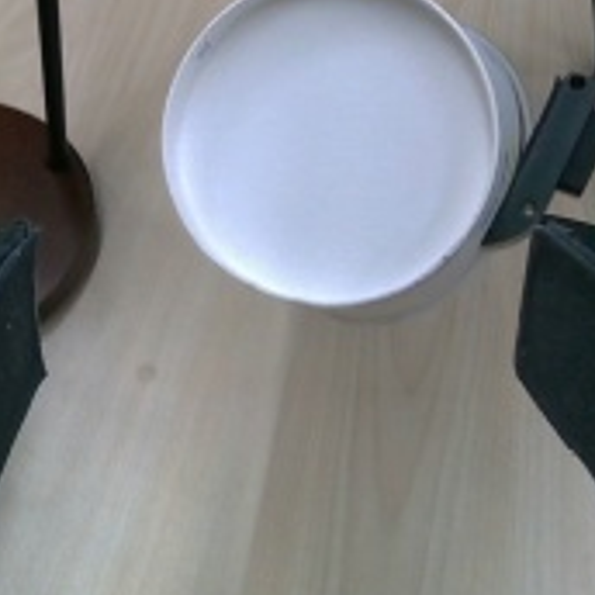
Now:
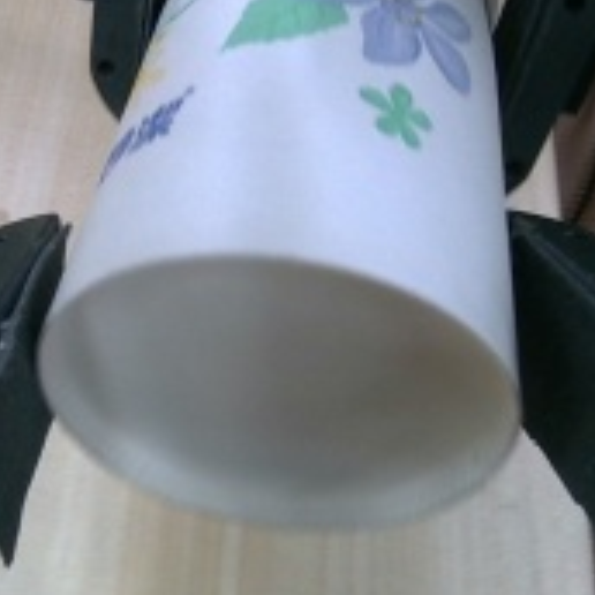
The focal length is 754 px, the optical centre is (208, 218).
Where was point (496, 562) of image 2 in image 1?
out of view
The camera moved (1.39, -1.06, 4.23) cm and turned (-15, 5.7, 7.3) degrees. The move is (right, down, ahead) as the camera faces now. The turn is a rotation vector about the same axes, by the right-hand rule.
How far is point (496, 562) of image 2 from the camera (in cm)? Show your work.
Match in image 1: out of view, so can't triangulate
Depth by eye ~ 16.9 cm
